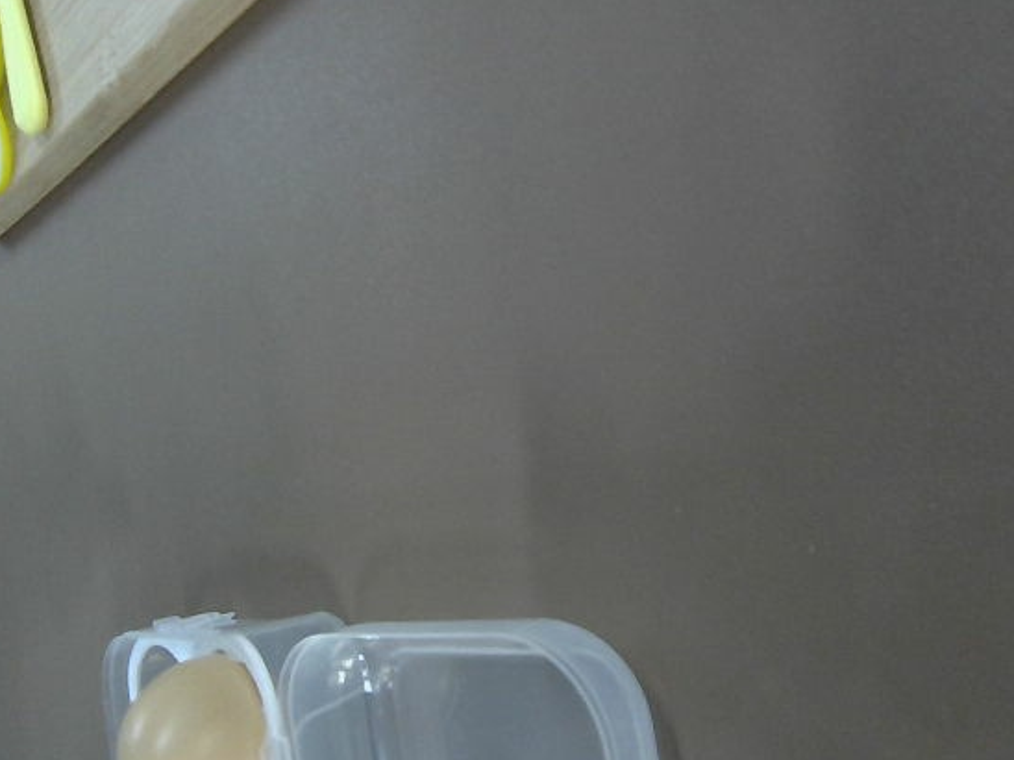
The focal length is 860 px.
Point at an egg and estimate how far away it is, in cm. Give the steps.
Position in the image: (193, 729)
Edge pixels: (119, 739), (263, 739)
Size in the image = 263 − 119 = 144 px
Real size ≈ 3.8 cm
Depth = focal length × real size / size in the image = 860 × 3.8 / 144 = 22.7 cm
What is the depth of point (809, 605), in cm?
16.0
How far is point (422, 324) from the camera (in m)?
0.23
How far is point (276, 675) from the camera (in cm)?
22.9
